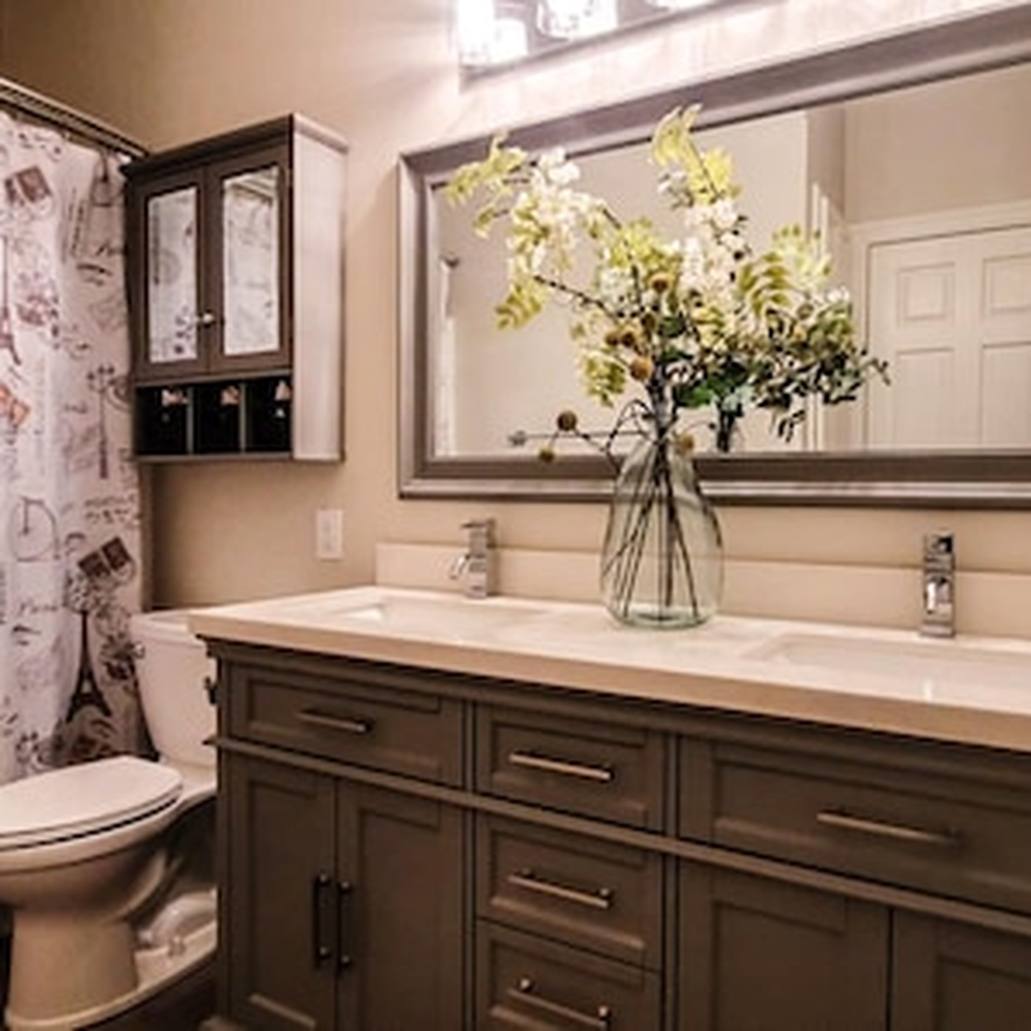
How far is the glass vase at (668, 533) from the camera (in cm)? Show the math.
Edges: (661, 438), (661, 629)
Physical size ≈ 32.5 cm
Size in the image = 629 - 438 = 191 px
Focal length ≈ 910 px
Distance from the camera = focal length * physical size / size in the image = 910 * 32.5 / 191 = 154.8 cm
